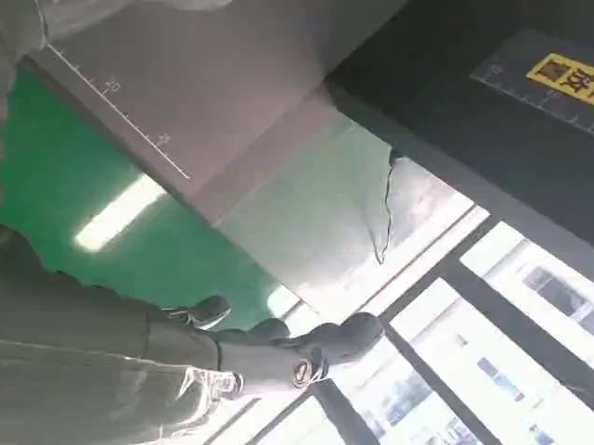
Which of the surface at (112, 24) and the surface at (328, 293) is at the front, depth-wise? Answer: The surface at (112, 24).
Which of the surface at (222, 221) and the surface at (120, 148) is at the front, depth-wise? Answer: The surface at (120, 148).
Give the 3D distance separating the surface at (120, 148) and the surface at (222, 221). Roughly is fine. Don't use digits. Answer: Thirteen centimetres.
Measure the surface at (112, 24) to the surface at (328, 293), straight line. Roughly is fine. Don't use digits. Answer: Fifty-one centimetres.
